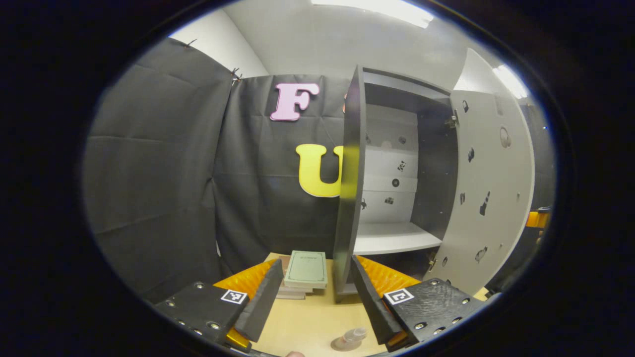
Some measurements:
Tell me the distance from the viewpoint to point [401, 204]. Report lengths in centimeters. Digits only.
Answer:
69.3
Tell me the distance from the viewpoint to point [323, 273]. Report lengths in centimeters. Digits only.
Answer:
58.1
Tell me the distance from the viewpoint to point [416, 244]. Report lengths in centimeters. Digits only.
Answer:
44.2
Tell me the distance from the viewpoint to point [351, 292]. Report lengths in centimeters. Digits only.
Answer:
43.7
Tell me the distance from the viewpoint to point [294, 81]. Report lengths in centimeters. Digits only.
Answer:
94.6
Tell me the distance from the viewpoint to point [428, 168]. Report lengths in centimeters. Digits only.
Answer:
57.6
